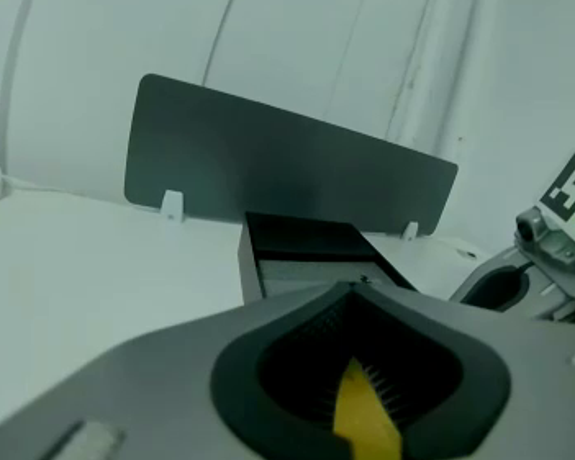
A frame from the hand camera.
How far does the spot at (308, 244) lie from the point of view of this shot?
Approx. 371 millimeters.
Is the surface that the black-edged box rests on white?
Yes, it's white
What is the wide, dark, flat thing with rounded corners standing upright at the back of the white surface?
A partition panel
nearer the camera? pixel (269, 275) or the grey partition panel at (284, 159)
Pixel (269, 275).
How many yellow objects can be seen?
One
